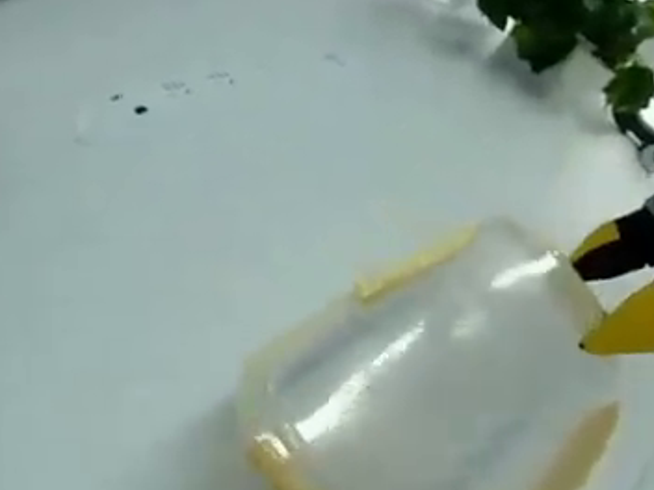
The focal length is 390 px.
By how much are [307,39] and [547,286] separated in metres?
0.374

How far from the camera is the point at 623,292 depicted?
30.8cm

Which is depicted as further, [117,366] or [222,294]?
[222,294]

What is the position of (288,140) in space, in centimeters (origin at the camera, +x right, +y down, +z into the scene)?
(-3.1, -8.0, 29.4)

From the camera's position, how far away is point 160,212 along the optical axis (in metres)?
0.229

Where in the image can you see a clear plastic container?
(415, 399)

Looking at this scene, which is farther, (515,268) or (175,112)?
(175,112)

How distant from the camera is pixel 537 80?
56.6 cm

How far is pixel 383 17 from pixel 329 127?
33.4cm

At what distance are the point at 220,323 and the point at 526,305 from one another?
0.154 metres

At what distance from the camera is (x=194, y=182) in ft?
0.816

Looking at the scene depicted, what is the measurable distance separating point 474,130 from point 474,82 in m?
0.131

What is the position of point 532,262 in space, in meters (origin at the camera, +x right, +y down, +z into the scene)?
(0.103, 0.006, 0.181)

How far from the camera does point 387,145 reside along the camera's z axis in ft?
1.051

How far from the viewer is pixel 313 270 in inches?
9.09

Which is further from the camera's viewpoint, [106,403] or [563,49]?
[563,49]

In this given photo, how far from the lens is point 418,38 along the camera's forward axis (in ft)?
1.667

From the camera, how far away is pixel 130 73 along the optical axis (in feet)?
1.017

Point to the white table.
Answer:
(36, 286)
